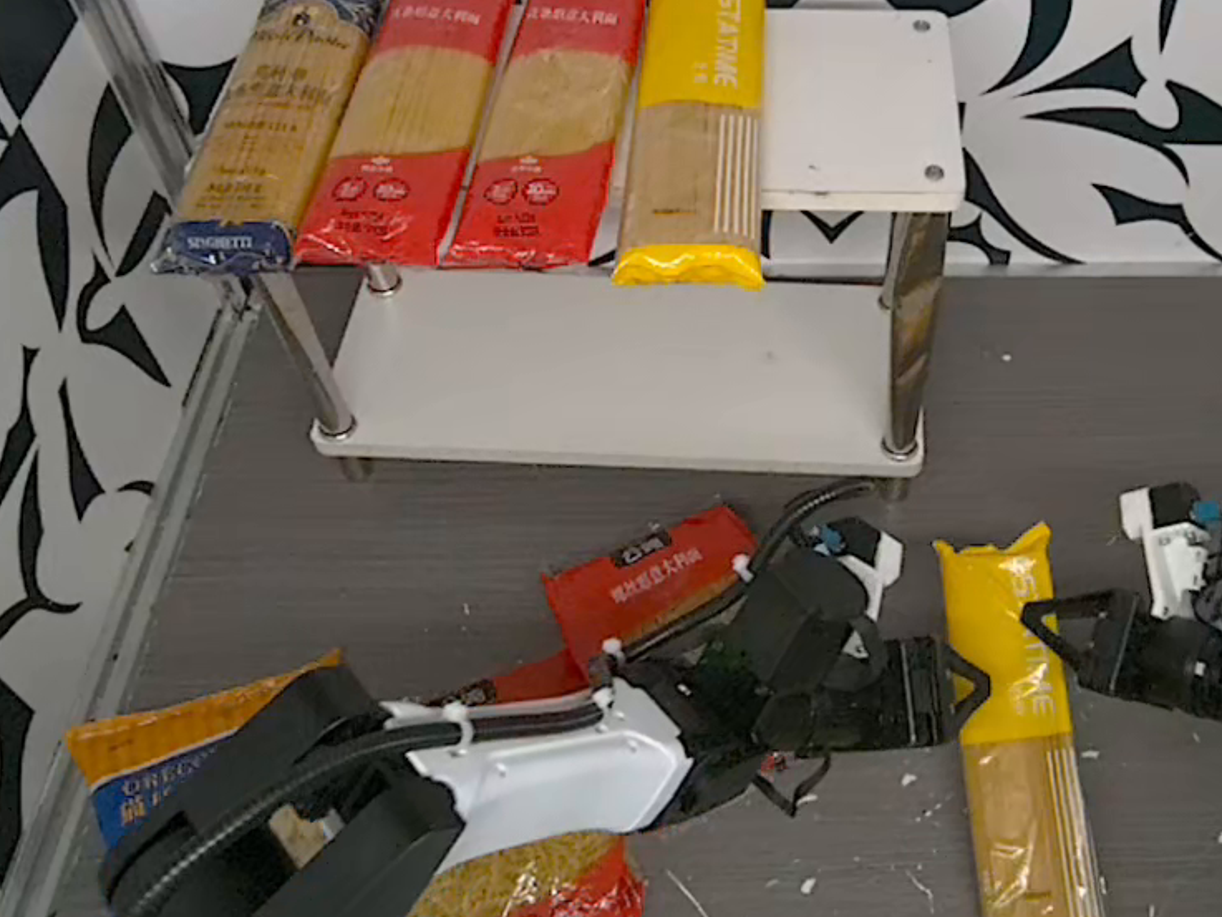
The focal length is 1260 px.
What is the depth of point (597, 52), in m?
0.861
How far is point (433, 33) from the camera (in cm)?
87.8
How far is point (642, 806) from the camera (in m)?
0.627
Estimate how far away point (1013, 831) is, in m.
0.853
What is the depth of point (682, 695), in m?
0.675
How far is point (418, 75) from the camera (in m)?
0.835
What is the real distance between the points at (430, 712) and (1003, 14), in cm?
79.1
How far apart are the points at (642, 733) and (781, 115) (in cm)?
43.5
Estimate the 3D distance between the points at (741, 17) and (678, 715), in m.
0.492
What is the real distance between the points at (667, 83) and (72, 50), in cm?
53.2
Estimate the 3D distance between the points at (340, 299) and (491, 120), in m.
0.367
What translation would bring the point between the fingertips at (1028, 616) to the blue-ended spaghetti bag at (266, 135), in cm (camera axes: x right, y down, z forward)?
-50.5, -32.3, -9.7
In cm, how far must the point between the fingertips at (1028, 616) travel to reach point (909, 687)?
16.6
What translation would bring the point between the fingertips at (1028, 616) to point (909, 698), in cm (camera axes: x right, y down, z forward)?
-9.9, 2.8, -13.4
